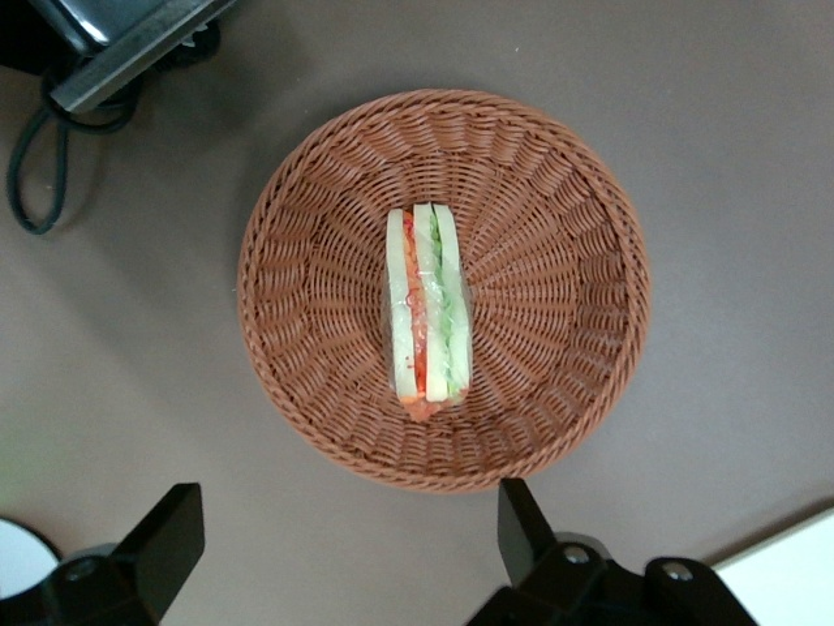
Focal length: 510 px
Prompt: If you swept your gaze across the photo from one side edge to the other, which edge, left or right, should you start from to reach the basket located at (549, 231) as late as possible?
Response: Left

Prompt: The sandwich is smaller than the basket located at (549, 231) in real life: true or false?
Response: True

